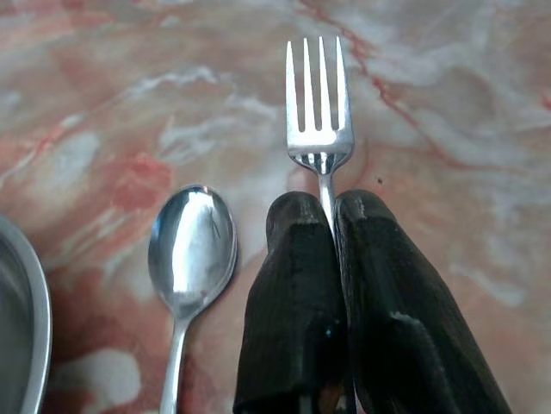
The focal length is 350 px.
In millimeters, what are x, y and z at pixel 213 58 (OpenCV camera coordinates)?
(-51, -122, 279)

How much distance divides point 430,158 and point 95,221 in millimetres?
195

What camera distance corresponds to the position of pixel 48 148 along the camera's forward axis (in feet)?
0.751

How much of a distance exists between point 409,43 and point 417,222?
17.3cm

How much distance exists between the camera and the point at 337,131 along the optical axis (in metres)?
0.128

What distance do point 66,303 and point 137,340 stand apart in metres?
0.042

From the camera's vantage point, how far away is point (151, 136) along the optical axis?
229mm

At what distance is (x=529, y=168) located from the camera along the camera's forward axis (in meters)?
0.190

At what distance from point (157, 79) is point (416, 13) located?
0.230m

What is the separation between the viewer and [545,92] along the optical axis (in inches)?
8.95

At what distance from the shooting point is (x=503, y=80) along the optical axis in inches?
9.34

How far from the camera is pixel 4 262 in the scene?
15.9 cm

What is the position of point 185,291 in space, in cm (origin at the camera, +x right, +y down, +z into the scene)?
(-3.8, 3.5, 14.5)

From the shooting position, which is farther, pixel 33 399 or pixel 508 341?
pixel 508 341

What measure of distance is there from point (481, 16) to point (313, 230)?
31.7 cm

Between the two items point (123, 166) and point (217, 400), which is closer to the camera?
point (217, 400)

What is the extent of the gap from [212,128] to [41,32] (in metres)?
0.235

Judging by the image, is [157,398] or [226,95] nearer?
[157,398]

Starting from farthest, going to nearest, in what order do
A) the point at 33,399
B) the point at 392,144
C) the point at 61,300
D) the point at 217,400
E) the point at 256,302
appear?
the point at 392,144
the point at 61,300
the point at 217,400
the point at 33,399
the point at 256,302

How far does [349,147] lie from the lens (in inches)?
4.95

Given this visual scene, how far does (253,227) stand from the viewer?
0.595 feet

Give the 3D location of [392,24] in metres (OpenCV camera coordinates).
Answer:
(0.101, -0.157, 0.293)

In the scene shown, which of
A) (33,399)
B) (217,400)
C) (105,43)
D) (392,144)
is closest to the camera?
(33,399)
